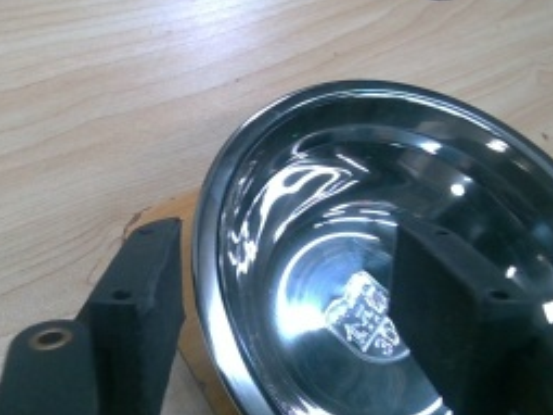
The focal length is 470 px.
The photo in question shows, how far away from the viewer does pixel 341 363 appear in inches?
6.07

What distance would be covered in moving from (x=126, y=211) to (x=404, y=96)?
0.104 m

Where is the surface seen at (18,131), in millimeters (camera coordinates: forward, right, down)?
(171, -98, -29)

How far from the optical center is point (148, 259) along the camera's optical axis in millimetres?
84

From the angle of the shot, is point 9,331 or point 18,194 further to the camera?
point 18,194

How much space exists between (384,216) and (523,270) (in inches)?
1.90

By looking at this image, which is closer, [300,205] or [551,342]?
[551,342]

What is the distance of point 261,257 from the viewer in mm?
148

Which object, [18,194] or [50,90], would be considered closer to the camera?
[18,194]

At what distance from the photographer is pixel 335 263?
0.168 m

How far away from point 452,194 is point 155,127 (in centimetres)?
11.6

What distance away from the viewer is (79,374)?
0.057 m

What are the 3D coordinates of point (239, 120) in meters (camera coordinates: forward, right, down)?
(0.204, -0.016, -0.037)

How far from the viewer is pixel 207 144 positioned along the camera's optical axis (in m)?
0.193

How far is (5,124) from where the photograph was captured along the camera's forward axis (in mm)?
171

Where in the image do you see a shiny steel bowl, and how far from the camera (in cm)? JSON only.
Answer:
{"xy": [449, 164], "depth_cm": 17.0}

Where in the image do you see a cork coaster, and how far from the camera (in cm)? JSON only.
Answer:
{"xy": [207, 385], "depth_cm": 14.1}

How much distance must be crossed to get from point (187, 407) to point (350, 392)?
0.051m

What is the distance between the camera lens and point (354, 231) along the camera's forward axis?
0.172 meters
